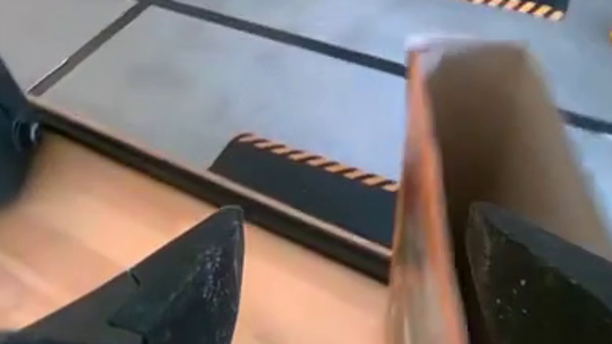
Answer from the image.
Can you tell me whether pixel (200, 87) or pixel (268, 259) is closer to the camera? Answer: pixel (268, 259)
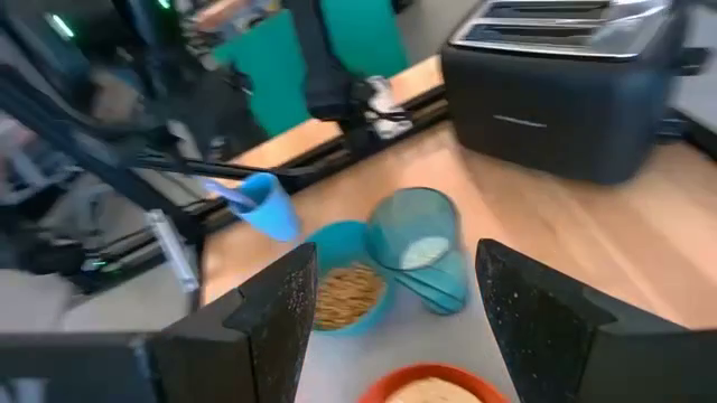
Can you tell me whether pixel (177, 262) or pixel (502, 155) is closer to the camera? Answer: pixel (502, 155)
